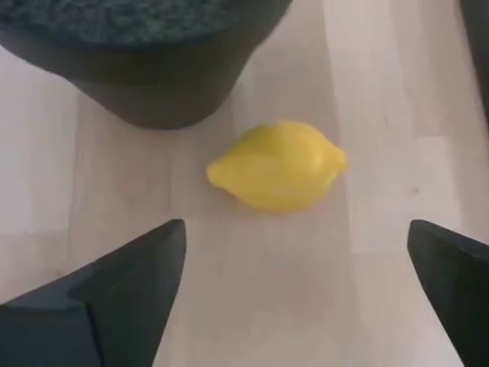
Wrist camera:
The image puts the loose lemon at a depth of 15.0 cm.
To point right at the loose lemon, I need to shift 0.2 cm to the left and 1.1 cm up.
